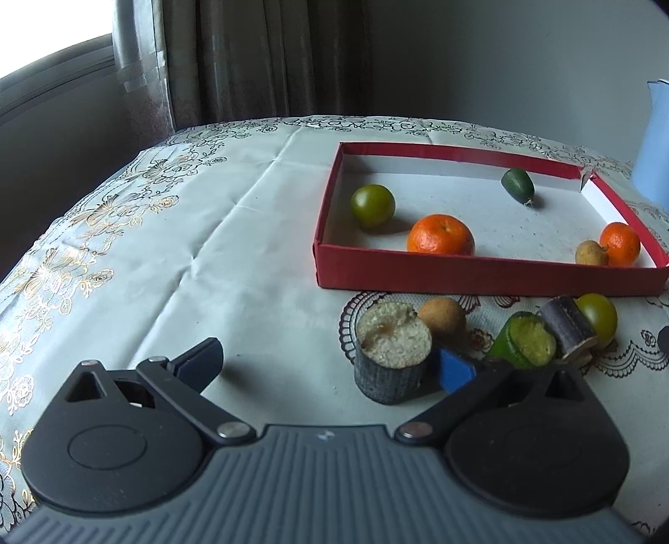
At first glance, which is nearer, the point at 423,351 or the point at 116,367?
the point at 423,351

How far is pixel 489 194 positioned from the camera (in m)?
0.277

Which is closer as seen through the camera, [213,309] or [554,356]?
[554,356]

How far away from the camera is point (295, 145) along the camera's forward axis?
39.6 cm

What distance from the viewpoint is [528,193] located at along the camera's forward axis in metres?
0.253

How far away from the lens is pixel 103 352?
6.13 inches

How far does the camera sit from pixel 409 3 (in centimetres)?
80.8

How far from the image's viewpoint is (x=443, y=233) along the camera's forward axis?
177mm

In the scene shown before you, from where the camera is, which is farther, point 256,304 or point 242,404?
point 256,304

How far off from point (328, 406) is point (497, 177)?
0.298 metres

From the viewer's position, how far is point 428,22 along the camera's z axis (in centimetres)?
82.3

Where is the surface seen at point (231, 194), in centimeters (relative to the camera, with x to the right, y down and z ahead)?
(-9.6, -7.1, 30.1)

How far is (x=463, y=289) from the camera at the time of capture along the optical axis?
176mm

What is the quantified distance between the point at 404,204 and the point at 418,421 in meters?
0.227

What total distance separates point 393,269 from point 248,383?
99 millimetres

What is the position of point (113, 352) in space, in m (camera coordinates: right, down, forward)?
(-0.132, 0.055, 0.156)

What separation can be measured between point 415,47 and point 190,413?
124.4 cm

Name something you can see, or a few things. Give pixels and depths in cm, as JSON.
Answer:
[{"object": "dark-barked sugarcane stub", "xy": [392, 359], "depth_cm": 12.2}]
